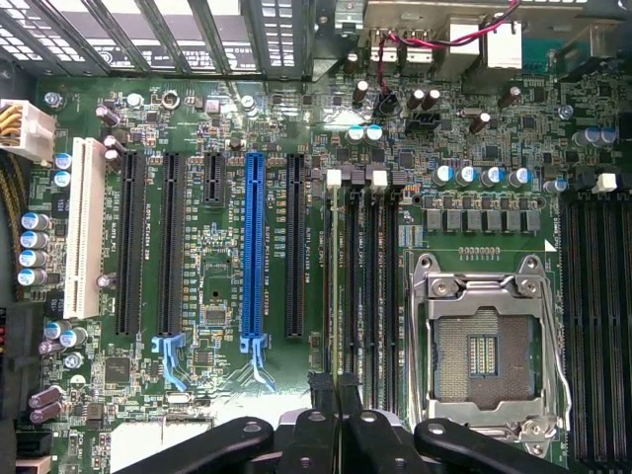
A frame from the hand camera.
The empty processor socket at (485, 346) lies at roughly 19.7 centimetres from the camera.
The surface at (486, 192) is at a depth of 20.6 centimetres.
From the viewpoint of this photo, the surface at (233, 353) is 19.6 centimetres away.
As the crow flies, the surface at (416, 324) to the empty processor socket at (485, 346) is 3.7 centimetres.
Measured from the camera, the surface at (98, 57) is 18.8 centimetres away.
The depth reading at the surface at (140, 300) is 19.5 centimetres.
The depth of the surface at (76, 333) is 18.8 centimetres.
